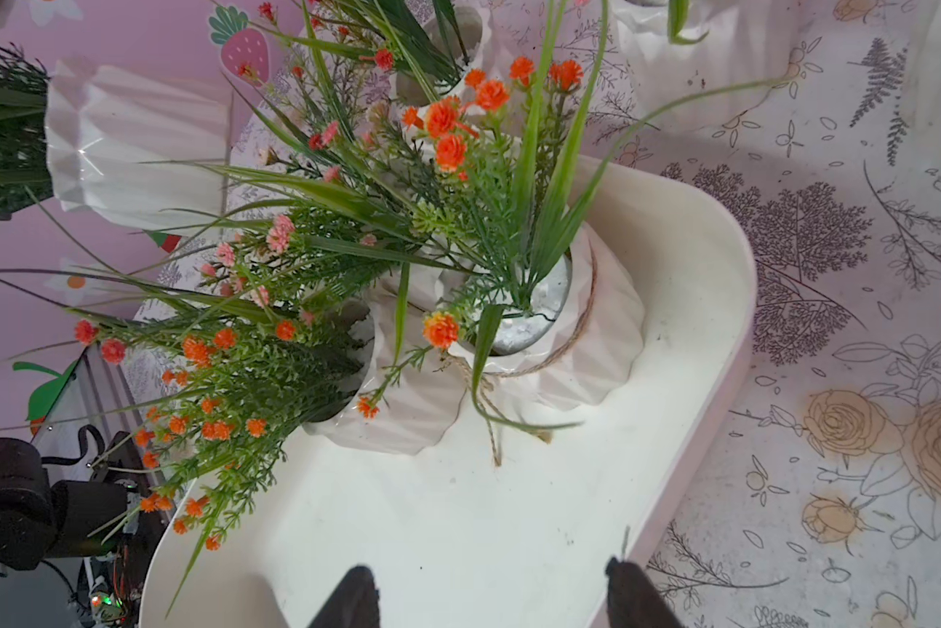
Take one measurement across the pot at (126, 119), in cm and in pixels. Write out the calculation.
Real span ≈ 7.4 cm
Opposite edges: (121, 224), (149, 75)
Apparent span = sqrt((149 - 121)^2 + (224 - 75)^2) = 152 px
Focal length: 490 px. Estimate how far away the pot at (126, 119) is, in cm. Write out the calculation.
Distance = focal length * real span / apparent span = 490 * 7.4 / 152 = 23.9 cm
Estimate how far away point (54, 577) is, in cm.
54.0
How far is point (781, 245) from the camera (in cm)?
25.2
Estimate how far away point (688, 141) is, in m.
0.298
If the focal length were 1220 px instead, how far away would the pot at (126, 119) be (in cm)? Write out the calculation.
Distance = focal length * real span / apparent span = 1220 * 7.4 / 152 = 59.4 cm
